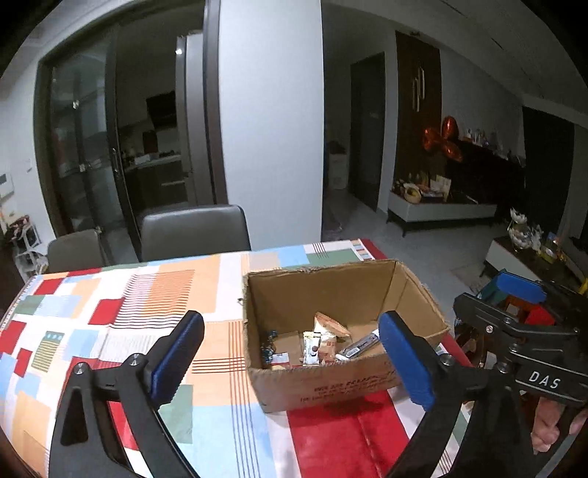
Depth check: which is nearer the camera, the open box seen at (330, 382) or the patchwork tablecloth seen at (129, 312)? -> the open box
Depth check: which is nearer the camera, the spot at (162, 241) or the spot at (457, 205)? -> the spot at (162, 241)
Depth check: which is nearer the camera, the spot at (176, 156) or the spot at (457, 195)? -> the spot at (457, 195)
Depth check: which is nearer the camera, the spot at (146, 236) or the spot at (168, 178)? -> the spot at (146, 236)
